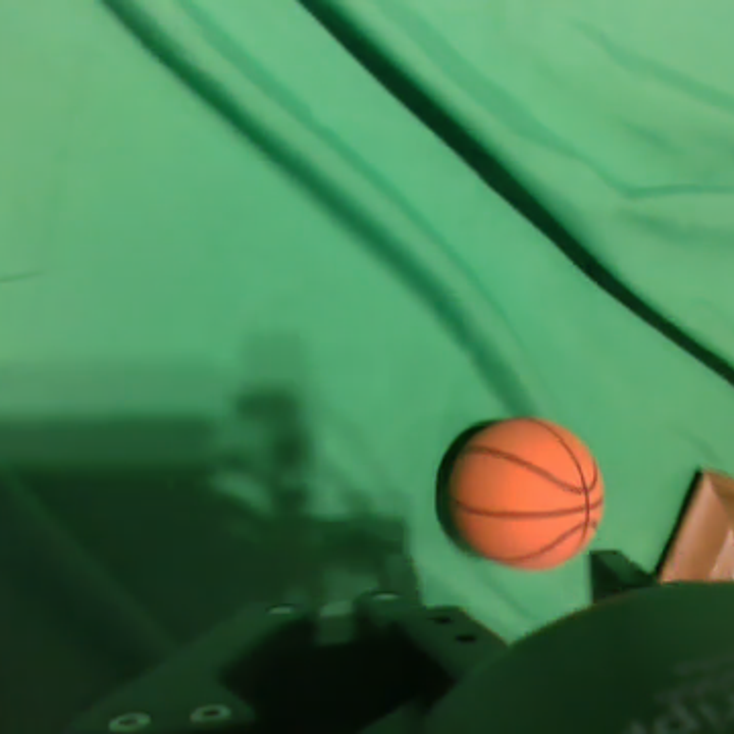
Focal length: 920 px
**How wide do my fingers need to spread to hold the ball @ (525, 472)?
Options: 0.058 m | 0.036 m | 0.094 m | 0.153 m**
0.058 m

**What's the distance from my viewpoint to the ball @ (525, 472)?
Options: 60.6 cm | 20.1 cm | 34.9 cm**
34.9 cm

